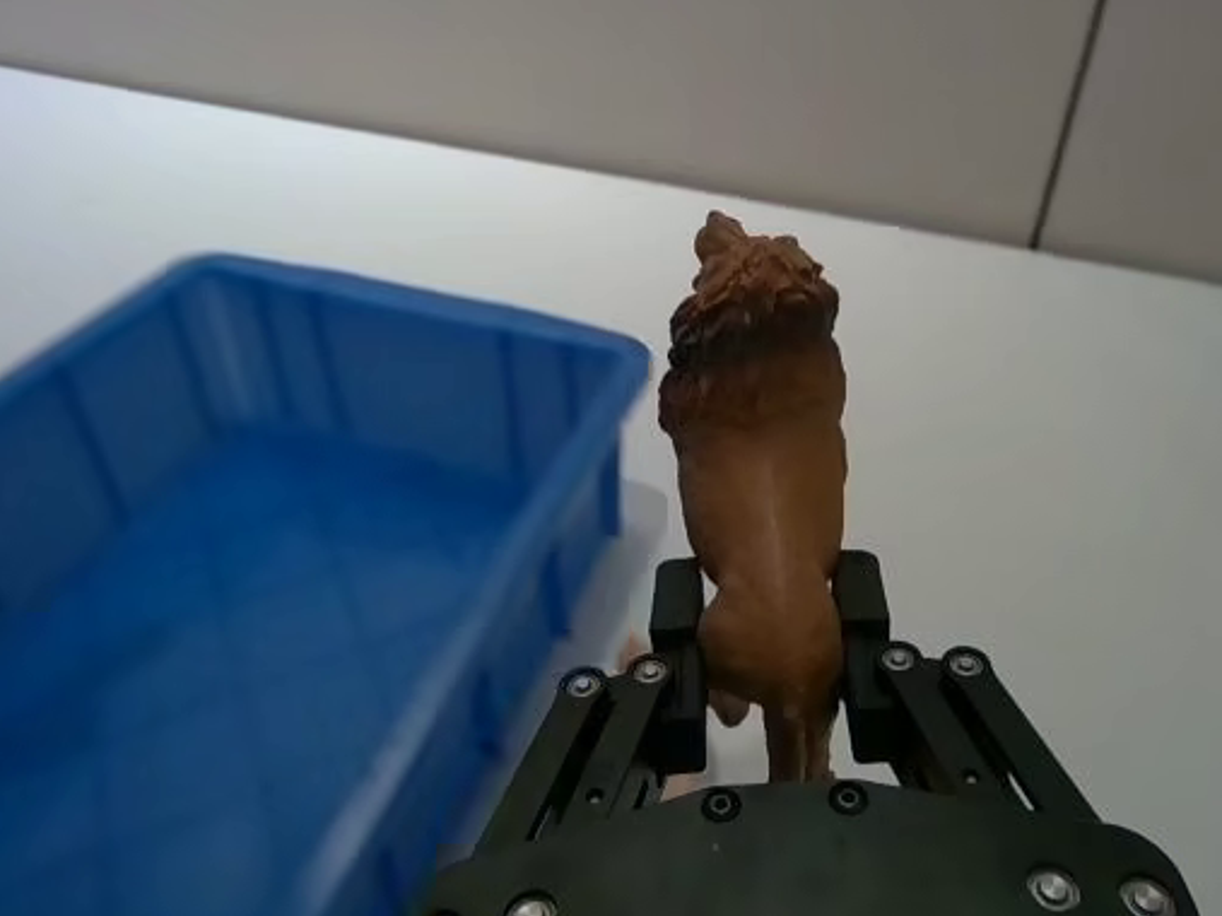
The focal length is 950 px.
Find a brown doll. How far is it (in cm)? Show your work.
Position in the image: (753, 391)
Opposite edges: (683, 496), (842, 496)
Size in pixels = 842 − 683 = 159 px
True size ≈ 2.8 cm
Distance from the camera = focal length × true size ÷ size in pixels = 950 × 2.8 ÷ 159 = 16.7 cm
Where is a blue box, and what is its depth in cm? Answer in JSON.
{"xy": [297, 512], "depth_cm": 34.0}
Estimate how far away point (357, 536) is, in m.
0.334
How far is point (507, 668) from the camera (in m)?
0.267
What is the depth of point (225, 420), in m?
0.363
